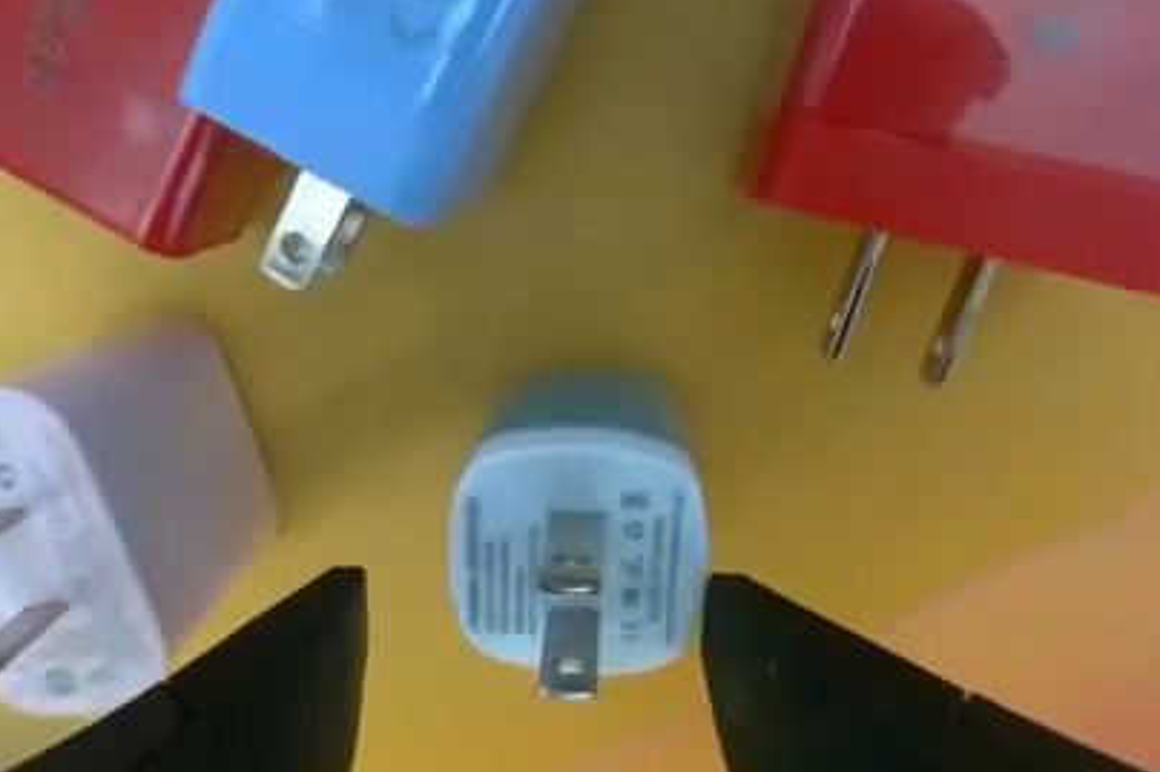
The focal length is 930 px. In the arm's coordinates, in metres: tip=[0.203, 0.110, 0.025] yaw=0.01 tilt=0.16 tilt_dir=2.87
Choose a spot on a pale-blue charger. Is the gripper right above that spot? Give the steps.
Pale-blue charger: at (581, 532)
Going straight down, the gripper lands at: (530, 608)
Offset right in the picture ~ 0.005 m
Offset up in the picture ~ 0.010 m
Picture right, in the arm's axes = (cos(yaw), sin(yaw)) = (cos(0.01), sin(0.01)) = (1.000, 0.010)
Picture up, in the arm's axes = (-sin(yaw), cos(yaw)) = (-0.010, 1.000)
Move = offset right * picture right + offset up * picture up = 0.005 * (1.000, 0.010) + 0.010 * (-0.010, 1.000) = (0.005, 0.010) m
New position = tip + move = (0.203, 0.110) + (0.005, 0.010) = (0.208, 0.120) m
Distance to move = sqrt(0.005**2 + 0.010**2) = 0.011 m
Lined up (within 0.02 m)? 0.011 < 0.02, so yes
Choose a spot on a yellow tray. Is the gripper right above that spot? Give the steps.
Yellow tray: at (377, 414)
Going straight down, the gripper lands at: (530, 608)
Offset right in the picture ~ -0.027 m
Offset up in the picture ~ 0.012 m
Picture right, in the arm's axes = (cos(yaw), sin(yaw)) = (cos(0.01), sin(0.01)) = (1.000, 0.010)
Picture up, in the arm's axes = (-sin(yaw), cos(yaw)) = (-0.010, 1.000)
Move = offset right * picture right + offset up * picture up = -0.027 * (1.000, 0.010) + 0.012 * (-0.010, 1.000) = (-0.027, 0.012) m
New position = tip + move = (0.203, 0.110) + (-0.027, 0.012) = (0.176, 0.122) m
Distance to move = sqrt((-0.027)**2 + 0.012**2) = 0.030 m
Lined up (within 0.02 m)? 0.030 >= 0.02, so no
